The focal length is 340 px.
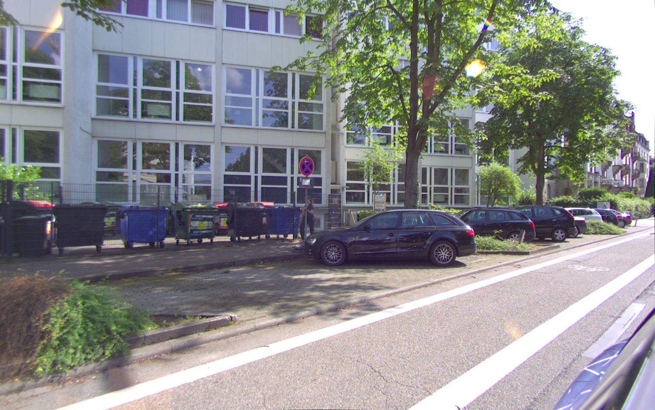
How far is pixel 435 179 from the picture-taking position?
82.2ft

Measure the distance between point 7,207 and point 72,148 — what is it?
20.0 feet

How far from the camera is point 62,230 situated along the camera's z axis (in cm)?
888

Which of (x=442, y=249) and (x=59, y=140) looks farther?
(x=59, y=140)

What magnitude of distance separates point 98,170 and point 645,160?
98674mm

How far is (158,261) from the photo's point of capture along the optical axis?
8693 millimetres

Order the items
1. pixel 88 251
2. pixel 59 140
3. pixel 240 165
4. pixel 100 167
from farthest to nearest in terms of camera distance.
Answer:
pixel 240 165
pixel 100 167
pixel 59 140
pixel 88 251

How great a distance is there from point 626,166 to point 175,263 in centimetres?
8100

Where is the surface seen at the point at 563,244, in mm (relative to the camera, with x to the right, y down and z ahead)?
(9354, 1615, 13175)

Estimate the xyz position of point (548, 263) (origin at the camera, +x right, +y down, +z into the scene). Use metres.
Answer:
(6.06, 1.61, 9.12)

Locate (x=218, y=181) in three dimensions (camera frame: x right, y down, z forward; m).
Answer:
(-5.03, -0.91, 16.19)

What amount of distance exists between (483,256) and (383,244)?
3.58 meters

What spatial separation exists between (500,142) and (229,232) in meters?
18.0

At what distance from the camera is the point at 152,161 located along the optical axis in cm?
2021

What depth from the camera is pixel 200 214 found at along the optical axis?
11427 mm

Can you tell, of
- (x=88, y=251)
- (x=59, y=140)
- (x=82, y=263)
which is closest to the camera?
(x=82, y=263)

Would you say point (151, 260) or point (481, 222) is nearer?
point (151, 260)

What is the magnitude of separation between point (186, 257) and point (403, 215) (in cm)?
595

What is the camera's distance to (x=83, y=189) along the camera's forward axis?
1431cm

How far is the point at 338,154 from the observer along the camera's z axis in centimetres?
2234

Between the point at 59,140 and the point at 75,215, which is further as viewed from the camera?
the point at 59,140

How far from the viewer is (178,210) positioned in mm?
11373

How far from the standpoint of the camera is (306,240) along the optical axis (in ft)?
29.8
